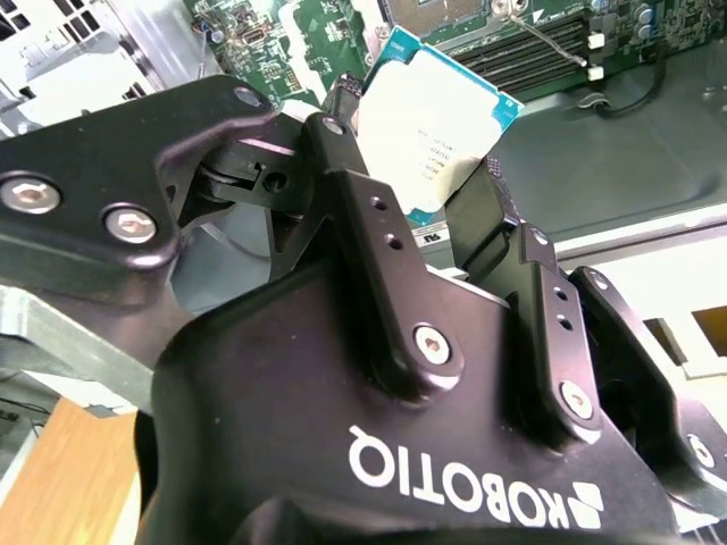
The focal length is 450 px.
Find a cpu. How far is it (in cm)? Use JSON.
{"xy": [437, 119], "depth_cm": 13.5}
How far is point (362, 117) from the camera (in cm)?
13.0
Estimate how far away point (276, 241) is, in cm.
11.1
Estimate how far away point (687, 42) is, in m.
0.276
